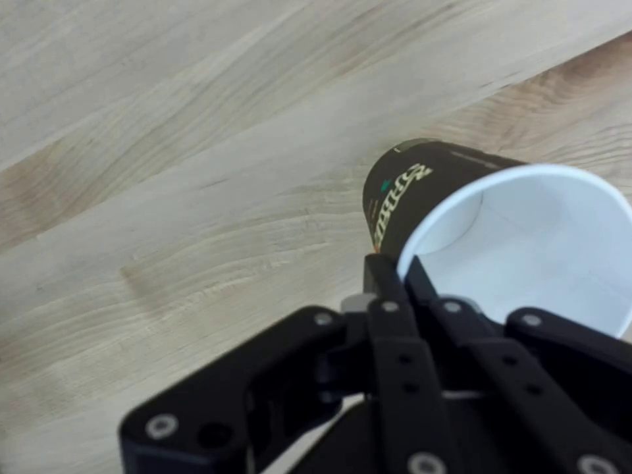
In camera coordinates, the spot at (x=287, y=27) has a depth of two hundred forty-eight millimetres.
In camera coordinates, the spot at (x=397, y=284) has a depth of one hundred forty-three millimetres.
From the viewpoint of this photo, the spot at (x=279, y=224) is two hundred ninety-one millimetres away.
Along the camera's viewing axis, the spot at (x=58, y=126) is two hundred seventy-five millimetres out.
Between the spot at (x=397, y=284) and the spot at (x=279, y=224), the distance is one hundred fifty-seven millimetres.
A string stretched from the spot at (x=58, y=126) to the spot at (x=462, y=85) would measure two hundred twenty-six millimetres.
